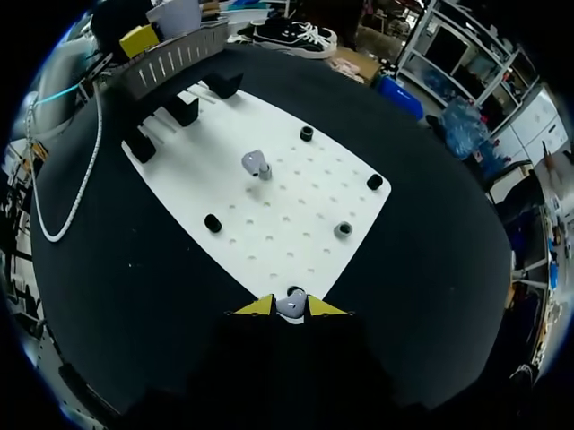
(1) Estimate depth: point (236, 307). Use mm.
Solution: approximately 131mm
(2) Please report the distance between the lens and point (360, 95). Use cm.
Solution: approximately 23.0cm
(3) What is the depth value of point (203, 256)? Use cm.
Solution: approximately 14.1cm
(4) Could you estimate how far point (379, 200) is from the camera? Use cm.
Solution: approximately 16.5cm
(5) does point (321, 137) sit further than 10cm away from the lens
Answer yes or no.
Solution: yes
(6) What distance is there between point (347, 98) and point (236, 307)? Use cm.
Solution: approximately 29.2cm
